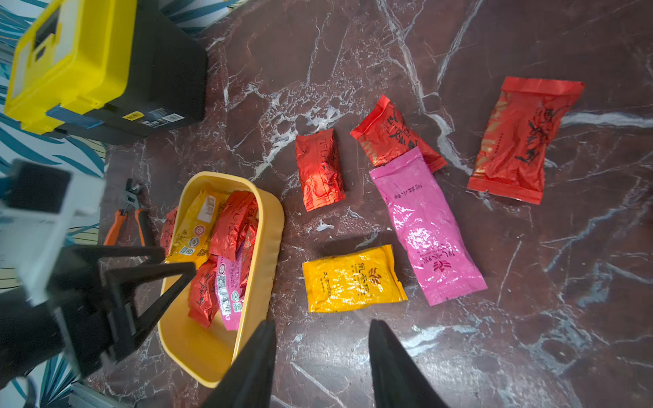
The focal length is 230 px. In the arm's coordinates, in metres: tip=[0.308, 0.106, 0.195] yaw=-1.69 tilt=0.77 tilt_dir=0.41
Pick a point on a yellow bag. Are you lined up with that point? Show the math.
Yellow bag: at (350, 282)
Spot straight below the gripper: (390, 280)
Error right in the picture ≈ -0.040 m
Error up in the picture ≈ -0.004 m
Picture right, in the arm's axes = (cos(yaw), sin(yaw)) = (cos(-1.69), sin(-1.69)) = (-0.119, -0.993)
Picture up, in the arm's axes = (-sin(yaw), cos(yaw)) = (0.993, -0.119)
Move = error right × picture right + error up × picture up = -0.040 × (-0.119, -0.993) + (-0.004) × (0.993, -0.119) = (0.001, 0.040) m
New position = tip + move = (0.308, 0.106) + (0.001, 0.040) = (0.309, 0.146) m
Distance to move = √(0.001² + 0.040²) = 0.040 m
Lined up (within 0.02 m)? 0.040 ≥ 0.02, so no
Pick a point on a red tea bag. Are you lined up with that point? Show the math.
Red tea bag: at (384, 135)
Spot straight below the gripper: (390, 280)
Error right in the picture ≈ 0.003 m
Error up in the picture ≈ 0.143 m
Picture right, in the arm's axes = (cos(yaw), sin(yaw)) = (cos(-1.69), sin(-1.69)) = (-0.119, -0.993)
Picture up, in the arm's axes = (-sin(yaw), cos(yaw)) = (0.993, -0.119)
Move = error right × picture right + error up × picture up = 0.003 × (-0.119, -0.993) + 0.143 × (0.993, -0.119) = (0.142, -0.020) m
New position = tip + move = (0.308, 0.106) + (0.142, -0.020) = (0.450, 0.086) m
Distance to move = √(0.142² + (-0.020)²) = 0.143 m
Lined up (within 0.02 m)? 0.143 ≥ 0.02, so no
